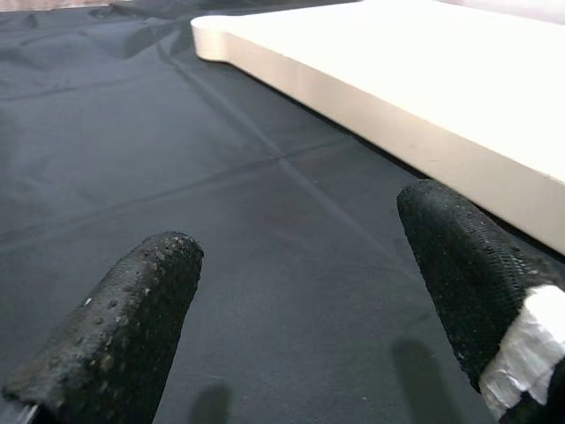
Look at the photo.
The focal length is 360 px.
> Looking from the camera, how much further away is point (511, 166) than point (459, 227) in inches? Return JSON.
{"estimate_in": 4.6}
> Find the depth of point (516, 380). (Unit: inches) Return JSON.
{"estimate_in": 2.4}
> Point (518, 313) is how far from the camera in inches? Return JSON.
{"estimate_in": 2.4}
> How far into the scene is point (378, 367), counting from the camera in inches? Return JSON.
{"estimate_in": 5.7}
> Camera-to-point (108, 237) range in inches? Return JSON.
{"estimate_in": 7.7}
